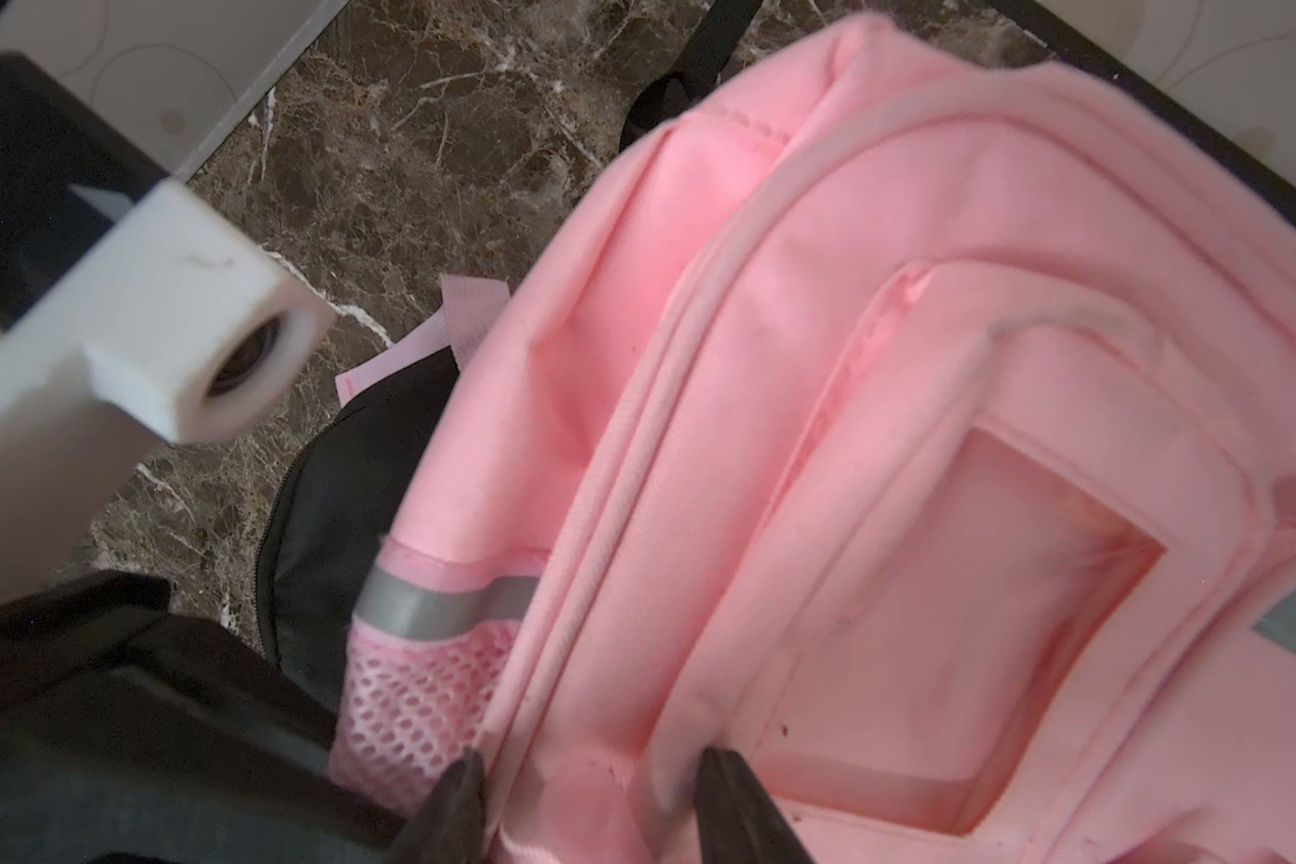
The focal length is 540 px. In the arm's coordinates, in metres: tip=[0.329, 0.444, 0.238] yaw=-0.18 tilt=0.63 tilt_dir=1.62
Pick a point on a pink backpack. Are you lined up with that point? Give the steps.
Pink backpack: pixel (886, 490)
Spot straight below the gripper: (595, 783)
Error right in the picture ~ 0.047 m
Error up in the picture ~ 0.046 m
Picture right, in the arm's axes = (cos(yaw), sin(yaw)) = (cos(-0.18), sin(-0.18)) = (0.984, -0.179)
Picture up, in the arm's axes = (-sin(yaw), cos(yaw)) = (0.179, 0.984)
Move = error right * picture right + error up * picture up = 0.047 * (0.984, -0.179) + 0.046 * (0.179, 0.984) = (0.054, 0.037) m
Goal = tip + move = (0.329, 0.444) + (0.054, 0.037) = (0.383, 0.481) m
Length of the move = sqrt(0.054**2 + 0.037**2) = 0.065 m
Lined up (within 0.02 m)? 0.065 >= 0.02, so no
